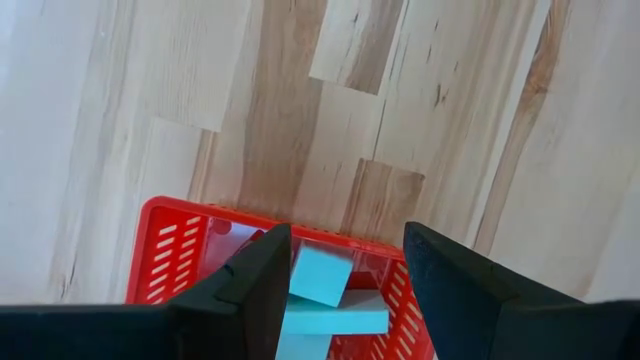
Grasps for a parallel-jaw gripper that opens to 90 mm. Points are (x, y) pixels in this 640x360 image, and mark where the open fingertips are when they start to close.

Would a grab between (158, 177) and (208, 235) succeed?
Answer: Yes

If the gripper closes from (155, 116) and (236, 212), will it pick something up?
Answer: No

